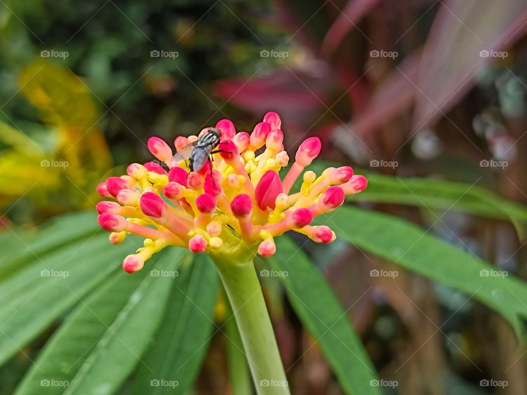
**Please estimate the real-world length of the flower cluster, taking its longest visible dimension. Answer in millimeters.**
38

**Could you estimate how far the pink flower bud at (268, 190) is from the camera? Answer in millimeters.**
107

